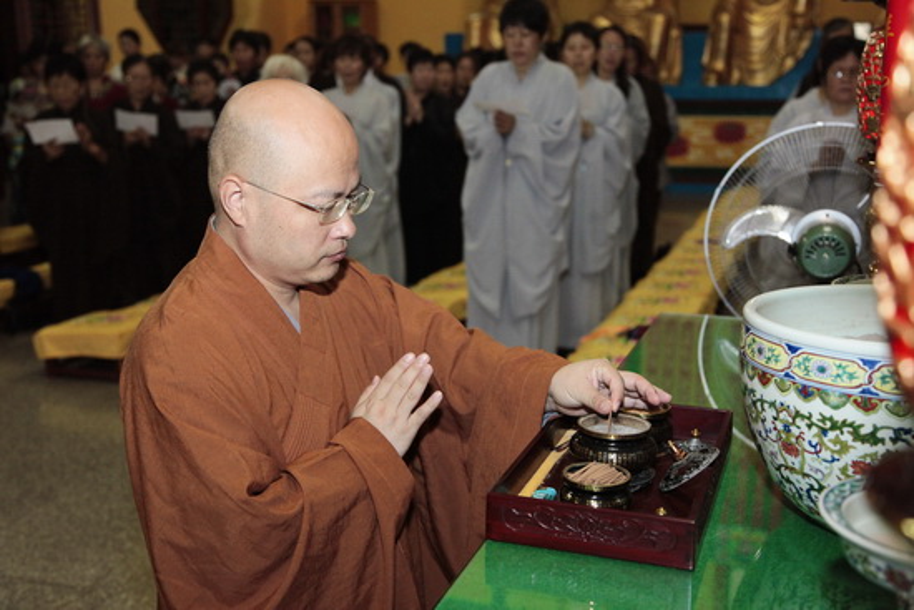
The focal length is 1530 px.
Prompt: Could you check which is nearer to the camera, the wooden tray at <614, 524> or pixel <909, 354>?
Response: Pixel <909, 354>

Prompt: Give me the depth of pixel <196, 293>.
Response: 2.06 meters

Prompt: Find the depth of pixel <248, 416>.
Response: 1.98 meters

